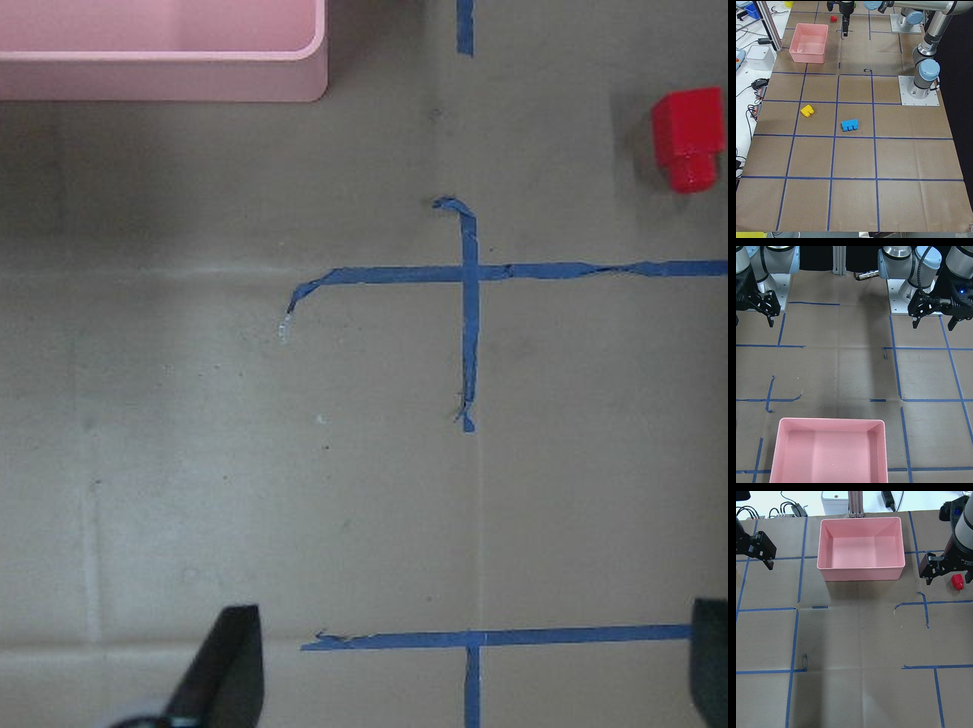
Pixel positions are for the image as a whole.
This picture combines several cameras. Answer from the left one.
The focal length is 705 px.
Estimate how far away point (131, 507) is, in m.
0.454
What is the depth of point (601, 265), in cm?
45.0
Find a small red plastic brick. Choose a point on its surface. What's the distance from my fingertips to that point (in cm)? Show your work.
Where the fingertips would meet: pixel (471, 618), depth ≈ 16.0 cm
Small red plastic brick: pixel (687, 134), depth ≈ 41.3 cm
Ahead = object depth - fingertip depth = 41.3 - 16.0 = 25.3 cm
Right of the fingertips ≈ 14.5 cm
Down from the fingertips ≈ -19.3 cm
Straight-line distance = sqrt(ahead^2 + right^2 + down^2) = sqrt(25.3^2 + 14.5^2 + (-19.3)^2) = 35.0 cm
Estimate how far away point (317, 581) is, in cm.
46.1
